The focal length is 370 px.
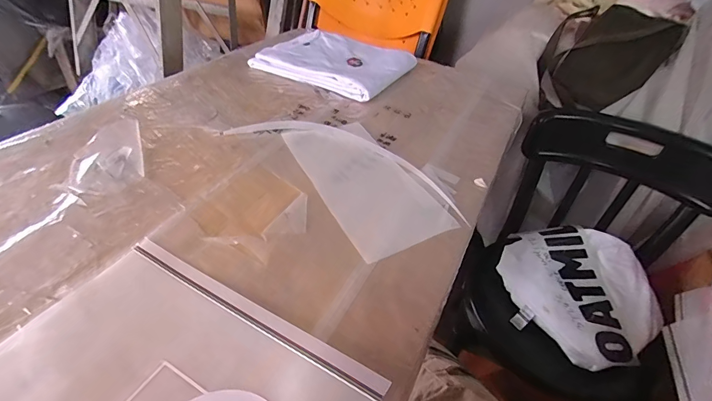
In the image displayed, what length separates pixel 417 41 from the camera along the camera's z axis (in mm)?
1215

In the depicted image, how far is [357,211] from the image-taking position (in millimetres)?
438

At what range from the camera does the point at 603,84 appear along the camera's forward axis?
89.0cm

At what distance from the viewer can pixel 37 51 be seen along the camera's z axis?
6.008ft

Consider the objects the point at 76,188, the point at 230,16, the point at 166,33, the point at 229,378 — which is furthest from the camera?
the point at 230,16

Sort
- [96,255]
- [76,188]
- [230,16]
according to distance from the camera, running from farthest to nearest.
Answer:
[230,16]
[76,188]
[96,255]

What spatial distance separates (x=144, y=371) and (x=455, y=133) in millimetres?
508

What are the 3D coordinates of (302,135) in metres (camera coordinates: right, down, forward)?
(-0.078, -0.093, 0.529)

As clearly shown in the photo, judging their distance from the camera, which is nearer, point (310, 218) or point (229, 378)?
point (229, 378)

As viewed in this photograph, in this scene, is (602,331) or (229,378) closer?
(229,378)

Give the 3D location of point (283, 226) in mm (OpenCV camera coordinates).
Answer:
(-79, 29, 402)

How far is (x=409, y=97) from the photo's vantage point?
0.66m

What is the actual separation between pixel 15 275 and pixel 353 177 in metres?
0.35

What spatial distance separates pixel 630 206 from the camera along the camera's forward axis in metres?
0.85

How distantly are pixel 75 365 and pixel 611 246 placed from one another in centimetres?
94.9

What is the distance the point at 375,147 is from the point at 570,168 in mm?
544

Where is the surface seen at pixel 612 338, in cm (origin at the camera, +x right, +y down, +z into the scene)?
(48.9, 26.3, 71.0)

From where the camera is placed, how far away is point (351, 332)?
319mm

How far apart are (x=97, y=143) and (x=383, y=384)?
0.44m

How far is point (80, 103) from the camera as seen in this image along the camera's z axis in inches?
45.93

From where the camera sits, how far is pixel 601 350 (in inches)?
26.96

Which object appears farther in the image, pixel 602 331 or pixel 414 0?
pixel 414 0

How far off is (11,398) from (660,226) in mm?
1056
